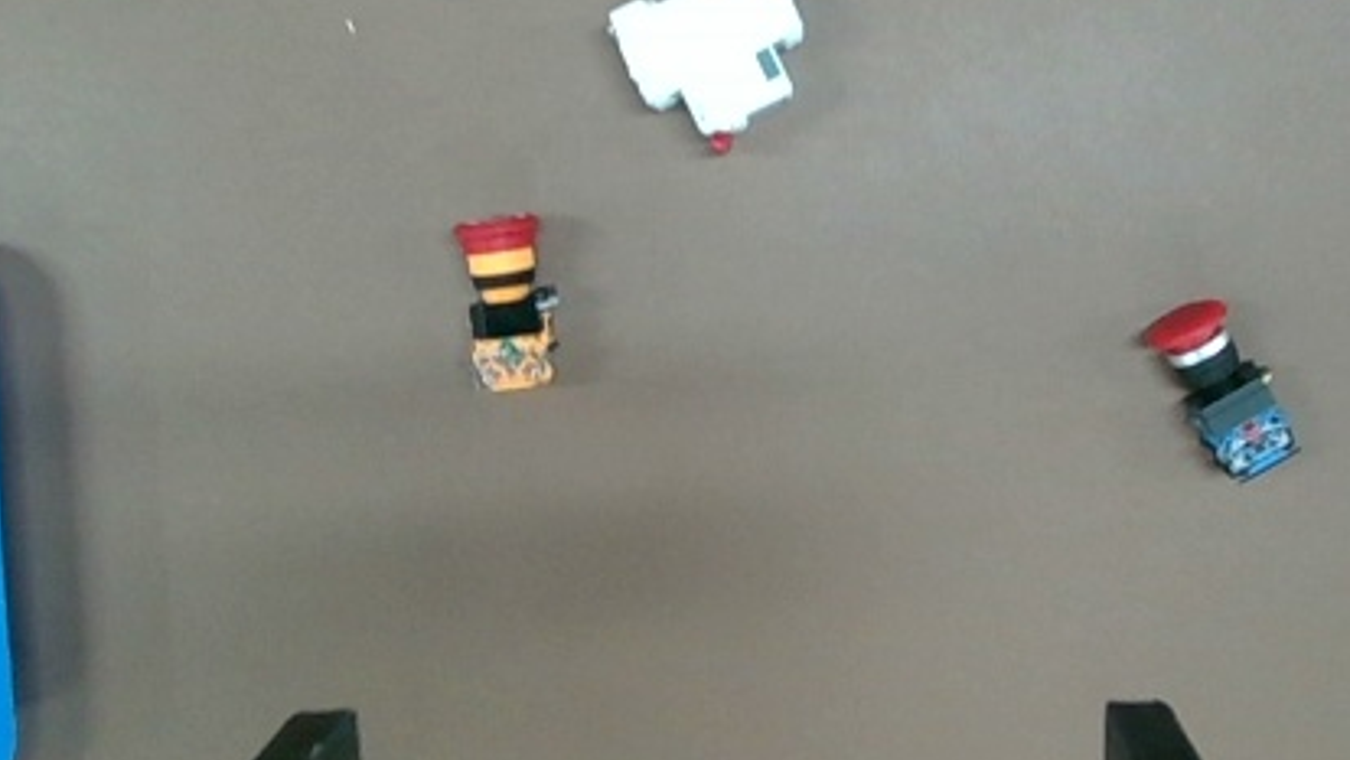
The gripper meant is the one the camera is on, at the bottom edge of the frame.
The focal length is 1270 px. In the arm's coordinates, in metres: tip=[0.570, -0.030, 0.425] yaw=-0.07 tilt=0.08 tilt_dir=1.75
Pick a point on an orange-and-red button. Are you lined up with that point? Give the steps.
Orange-and-red button: at (513, 304)
Going straight down, the gripper lands at: (805, 366)
Gap right in the picture: about -0.130 m
Gap up in the picture: about 0.032 m
Picture right, in the arm's axes = (cos(yaw), sin(yaw)) = (cos(-0.07), sin(-0.07)) = (0.998, -0.070)
Picture up, in the arm's axes = (-sin(yaw), cos(yaw)) = (0.070, 0.998)
Move = gap right * picture right + gap up * picture up = -0.130 * (0.998, -0.070) + 0.032 * (0.070, 0.998) = (-0.128, 0.041) m
Goal = tip + move = (0.570, -0.030) + (-0.128, 0.041) = (0.442, 0.011) m
Distance to move = sqrt((-0.128)^2 + 0.041^2) = 0.134 m
Lined up (within 0.02 m)? 0.134 >= 0.02, so no
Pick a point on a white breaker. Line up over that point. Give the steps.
White breaker: at (715, 44)
Going straight down, the gripper lands at: (805, 366)
Gap right in the picture: about -0.036 m
Gap up in the picture: about 0.145 m
Picture right, in the arm's axes = (cos(yaw), sin(yaw)) = (cos(-0.07), sin(-0.07)) = (0.998, -0.070)
Picture up, in the arm's axes = (-sin(yaw), cos(yaw)) = (0.070, 0.998)
Move = gap right * picture right + gap up * picture up = -0.036 * (0.998, -0.070) + 0.145 * (0.070, 0.998) = (-0.026, 0.147) m
Goal = tip + move = (0.570, -0.030) + (-0.026, 0.147) = (0.544, 0.117) m
Distance to move = sqrt((-0.026)^2 + 0.147^2) = 0.149 m
Lined up before moving (within 0.02 m)? 0.149 >= 0.02, so no
